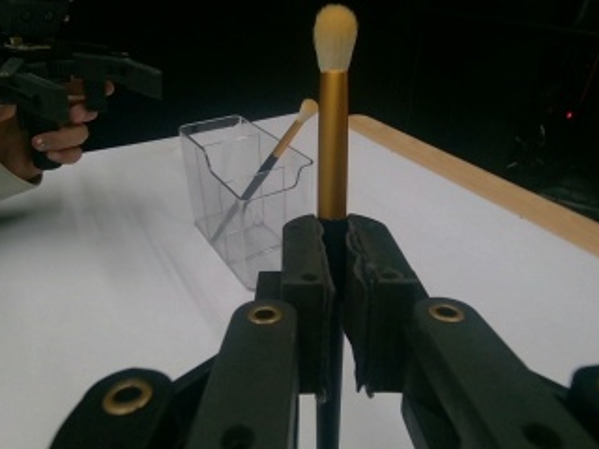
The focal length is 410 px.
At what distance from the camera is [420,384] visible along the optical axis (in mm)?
69

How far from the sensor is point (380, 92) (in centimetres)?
155.6

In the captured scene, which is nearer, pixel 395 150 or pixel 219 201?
pixel 219 201

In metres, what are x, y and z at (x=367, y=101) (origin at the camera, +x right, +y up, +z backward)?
(0.269, 0.482, -1.600)

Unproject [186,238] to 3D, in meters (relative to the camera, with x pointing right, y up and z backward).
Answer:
(-0.109, -0.014, -0.393)

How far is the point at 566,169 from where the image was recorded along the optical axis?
6.143 ft

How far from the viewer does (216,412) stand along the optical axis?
47 mm

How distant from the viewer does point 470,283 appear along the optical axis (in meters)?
0.348

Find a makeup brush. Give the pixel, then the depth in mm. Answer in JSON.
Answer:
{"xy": [332, 131], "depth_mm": 82}

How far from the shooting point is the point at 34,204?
43.2 centimetres

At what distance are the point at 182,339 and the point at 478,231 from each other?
11.94 inches

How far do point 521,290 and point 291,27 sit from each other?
4.009 ft

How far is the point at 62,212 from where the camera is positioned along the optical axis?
423 mm

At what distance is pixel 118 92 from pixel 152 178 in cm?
79.9

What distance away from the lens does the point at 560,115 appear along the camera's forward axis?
6.017 feet

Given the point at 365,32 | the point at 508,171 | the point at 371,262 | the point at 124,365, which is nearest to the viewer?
the point at 371,262

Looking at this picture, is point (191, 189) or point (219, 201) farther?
point (191, 189)

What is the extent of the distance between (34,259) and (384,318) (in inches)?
14.98
